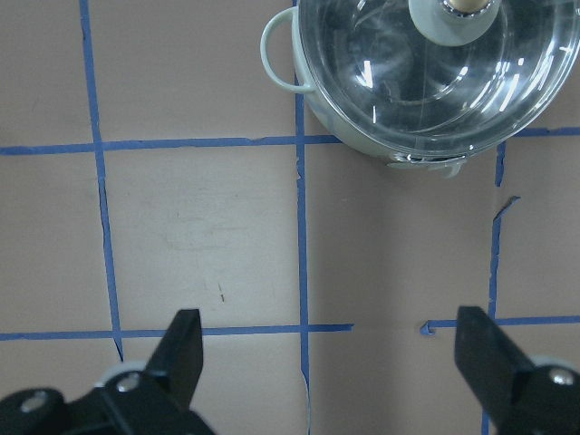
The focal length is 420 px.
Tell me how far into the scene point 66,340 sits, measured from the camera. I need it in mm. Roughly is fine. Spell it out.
five hundred forty millimetres
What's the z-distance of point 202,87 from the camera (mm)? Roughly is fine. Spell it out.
four hundred ninety millimetres
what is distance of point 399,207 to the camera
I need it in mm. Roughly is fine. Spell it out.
five hundred fifteen millimetres
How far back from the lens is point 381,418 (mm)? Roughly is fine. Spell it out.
five hundred sixty millimetres
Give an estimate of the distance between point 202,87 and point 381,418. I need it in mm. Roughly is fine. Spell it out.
four hundred seventy-seven millimetres
